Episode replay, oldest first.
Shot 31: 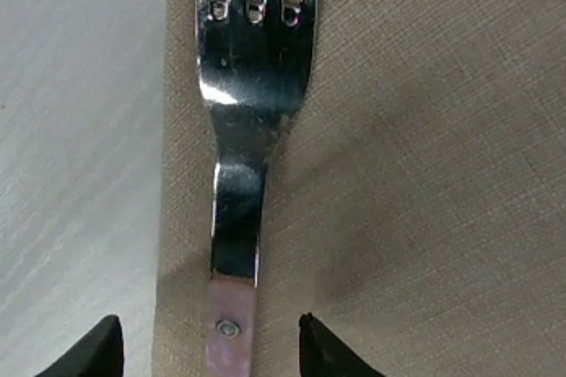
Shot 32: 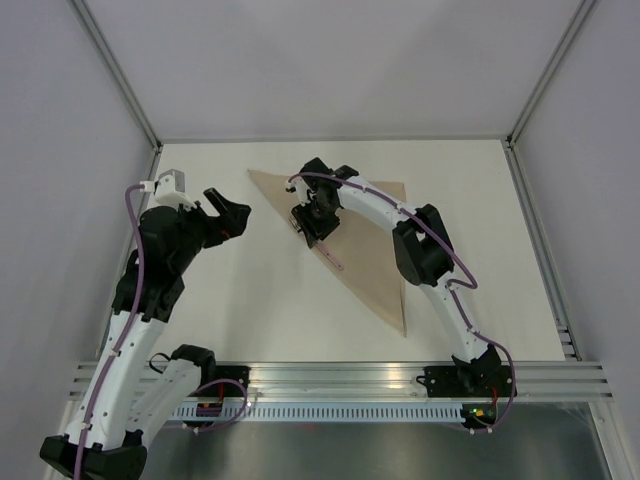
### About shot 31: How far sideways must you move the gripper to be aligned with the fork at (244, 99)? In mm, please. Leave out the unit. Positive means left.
-8

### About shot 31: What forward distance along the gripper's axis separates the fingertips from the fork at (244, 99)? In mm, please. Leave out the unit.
23

